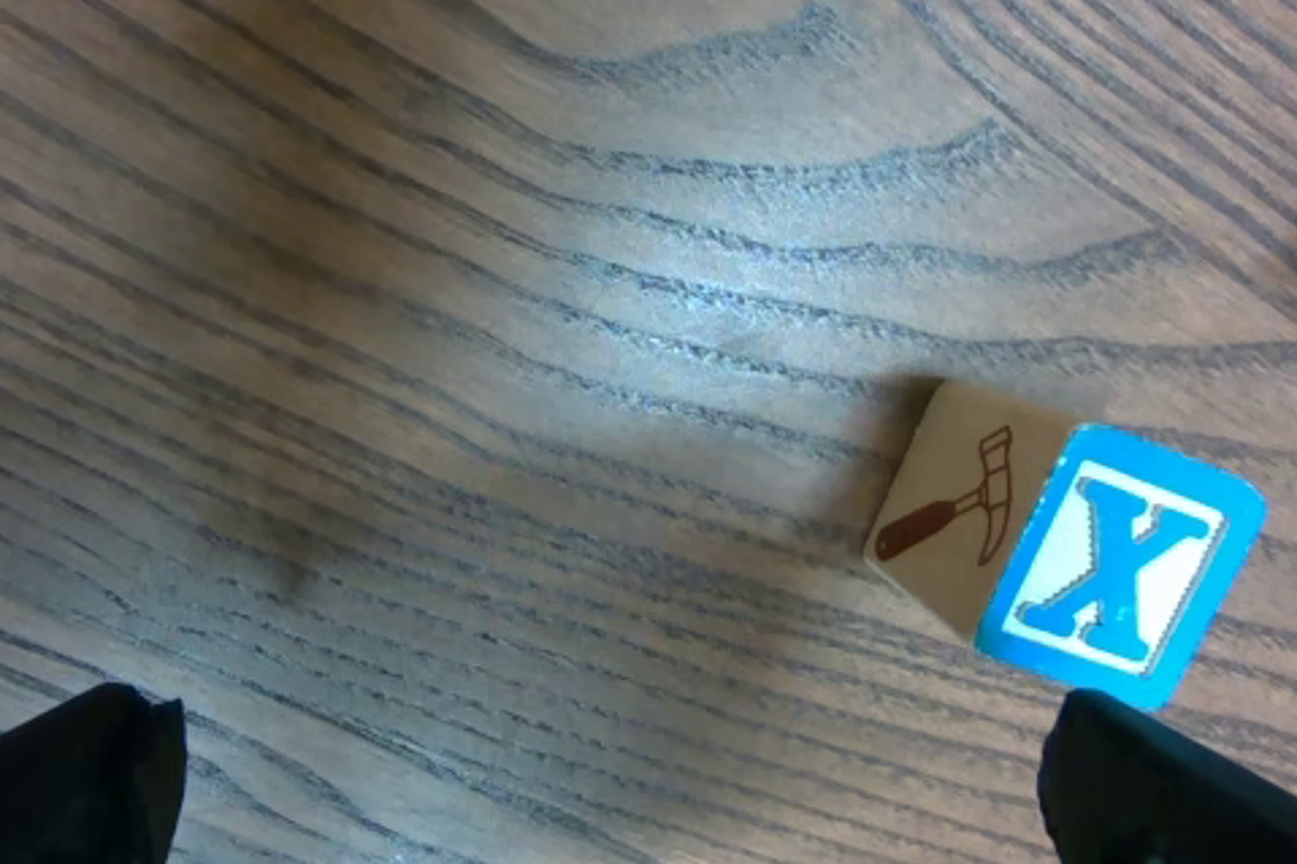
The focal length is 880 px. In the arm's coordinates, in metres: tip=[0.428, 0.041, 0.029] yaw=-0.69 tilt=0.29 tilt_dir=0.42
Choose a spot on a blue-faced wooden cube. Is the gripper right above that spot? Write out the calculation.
Blue-faced wooden cube: at (1068, 534)
Where the gripper would land: (540, 608)
Error right in the image ≈ 0.060 m
Error up in the image ≈ 0.020 m
Image right, in the arm's axes = (cos(yaw), sin(yaw)) = (cos(-0.69), sin(-0.69)) = (0.771, -0.637)
Image up, in the arm's axes = (-sin(yaw), cos(yaw)) = (0.637, 0.771)
Move = error right * image right + error up * image up = 0.060 * (0.771, -0.637) + 0.020 * (0.637, 0.771) = (0.059, -0.023) m
Goal = tip + move = (0.428, 0.041) + (0.059, -0.023) = (0.487, 0.018) m
Distance to move = sqrt(0.059^2 + (-0.023)^2) = 0.063 m
Lined up (within 0.02 m)? 0.063 >= 0.02, so no
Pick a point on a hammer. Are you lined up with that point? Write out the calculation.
Hammer: at (905, 532)
Where the gripper would land: (540, 608)
Error right in the image ≈ 0.051 m
Error up in the image ≈ 0.014 m
Image right, in the arm's axes = (cos(yaw), sin(yaw)) = (cos(-0.69), sin(-0.69)) = (0.771, -0.637)
Image up, in the arm's axes = (-sin(yaw), cos(yaw)) = (0.637, 0.771)
Move = error right * image right + error up * image up = 0.051 * (0.771, -0.637) + 0.014 * (0.637, 0.771) = (0.048, -0.022) m
Goal = tip + move = (0.428, 0.041) + (0.048, -0.022) = (0.476, 0.019) m
Distance to move = sqrt(0.048^2 + (-0.022)^2) = 0.053 m
Lined up (within 0.02 m)? 0.053 >= 0.02, so no
